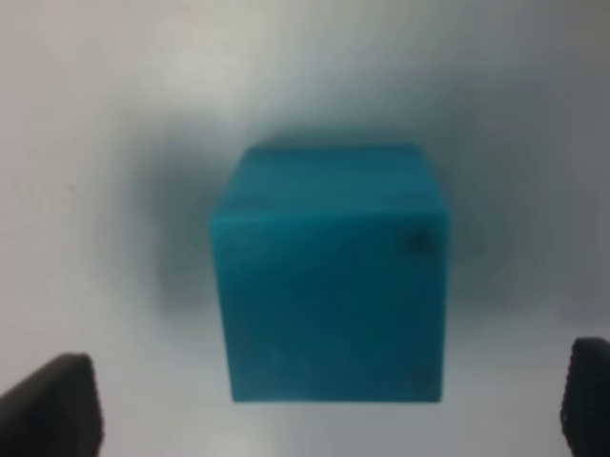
[request] Give the depth of the blue cube relative to the camera.
[reply] 97 mm
[request] In tool terms, how much left/right and up/down until the tool tip points at the blue cube?
[reply] Right 1 mm and up 29 mm
